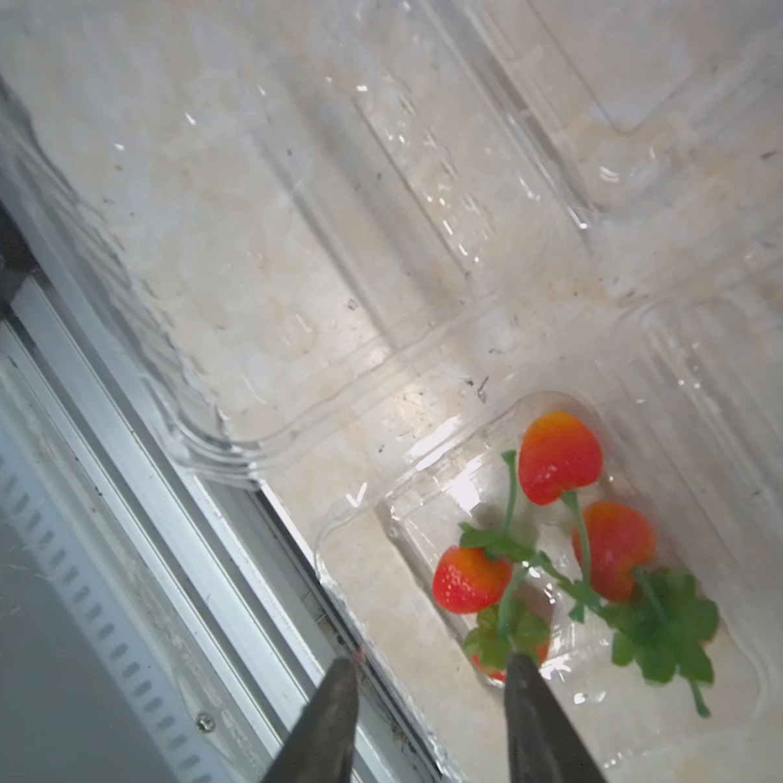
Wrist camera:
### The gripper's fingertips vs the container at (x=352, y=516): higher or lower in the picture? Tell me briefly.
In the picture, the gripper's fingertips appear lower than the container at (x=352, y=516).

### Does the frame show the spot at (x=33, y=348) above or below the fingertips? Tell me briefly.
The spot at (x=33, y=348) appears above the fingertips in the frame.

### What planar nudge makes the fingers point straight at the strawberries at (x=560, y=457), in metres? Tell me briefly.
Roughly 0.03 m right and 0.02 m up.

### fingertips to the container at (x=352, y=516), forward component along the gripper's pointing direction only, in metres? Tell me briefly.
Estimated 0.07 m.

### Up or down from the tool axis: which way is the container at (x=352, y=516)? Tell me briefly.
It's down.

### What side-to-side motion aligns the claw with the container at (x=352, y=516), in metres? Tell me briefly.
For the container at (x=352, y=516): 0.03 m left.

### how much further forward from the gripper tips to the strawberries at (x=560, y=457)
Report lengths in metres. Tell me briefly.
That'd be 0.04 m.

